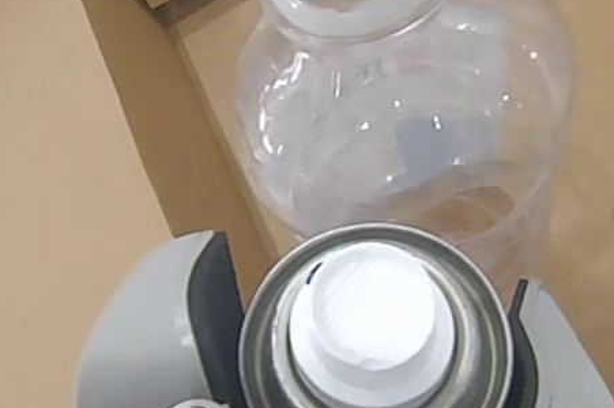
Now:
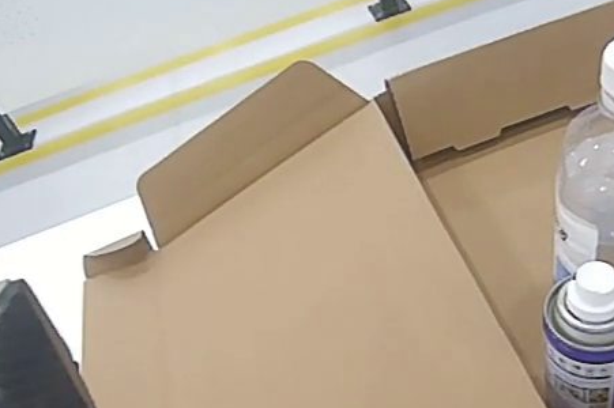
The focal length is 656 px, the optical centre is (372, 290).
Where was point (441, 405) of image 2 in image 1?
out of view
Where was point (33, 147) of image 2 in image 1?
out of view
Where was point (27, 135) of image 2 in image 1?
out of view
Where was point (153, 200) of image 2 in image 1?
out of view
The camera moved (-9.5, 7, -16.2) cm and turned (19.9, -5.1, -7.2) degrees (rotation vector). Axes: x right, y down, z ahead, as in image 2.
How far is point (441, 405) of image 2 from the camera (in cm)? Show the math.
Same point in image 1: out of view, so can't triangulate
Estimated depth ≈ 31.8 cm
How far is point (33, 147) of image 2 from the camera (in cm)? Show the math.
Same point in image 1: out of view, so can't triangulate
Estimated depth ≈ 230.9 cm
